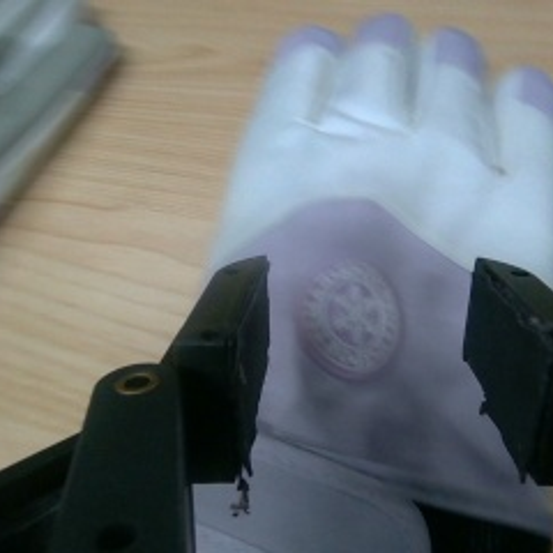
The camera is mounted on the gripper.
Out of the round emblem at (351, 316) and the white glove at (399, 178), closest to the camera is the round emblem.
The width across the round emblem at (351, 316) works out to 0.026m.
